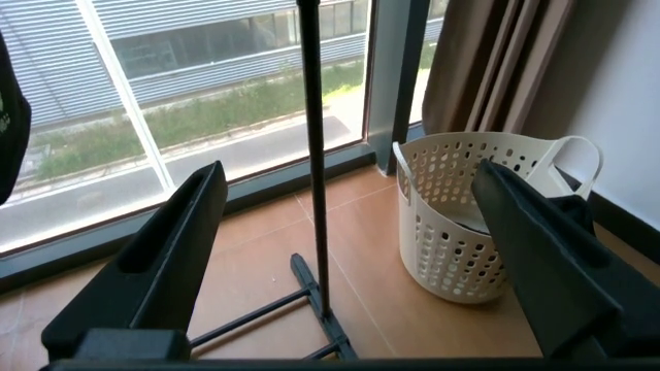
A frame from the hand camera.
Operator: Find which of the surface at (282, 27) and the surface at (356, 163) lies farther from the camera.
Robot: The surface at (356, 163).
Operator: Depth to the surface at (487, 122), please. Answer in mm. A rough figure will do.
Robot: 1108 mm.
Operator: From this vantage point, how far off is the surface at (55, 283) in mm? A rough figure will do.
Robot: 1015 mm.
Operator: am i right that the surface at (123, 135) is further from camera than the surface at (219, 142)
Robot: No.
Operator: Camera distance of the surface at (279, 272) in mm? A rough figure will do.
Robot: 1010 mm.
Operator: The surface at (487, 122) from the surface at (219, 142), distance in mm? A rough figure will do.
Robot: 961 mm.
